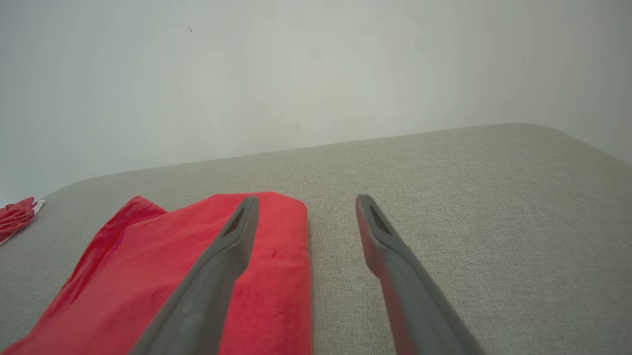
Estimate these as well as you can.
the garment near (x=112, y=276) camera distance = 19.0 cm.
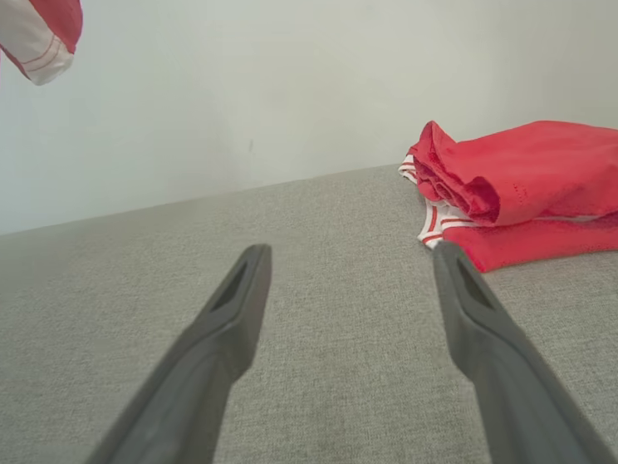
the point at (x=180, y=27) camera distance = 53.1 cm.
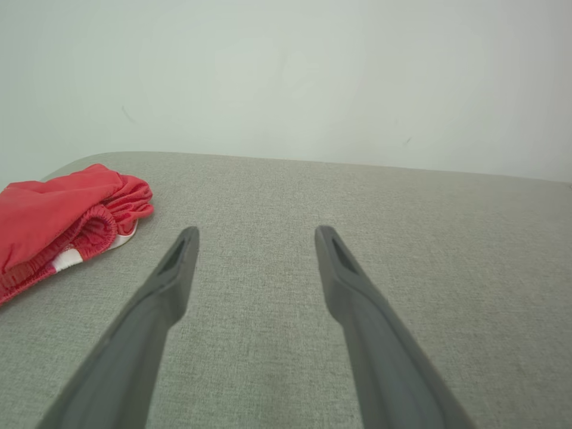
the crumpled garment near (x=26, y=232) camera distance = 18.0 cm.
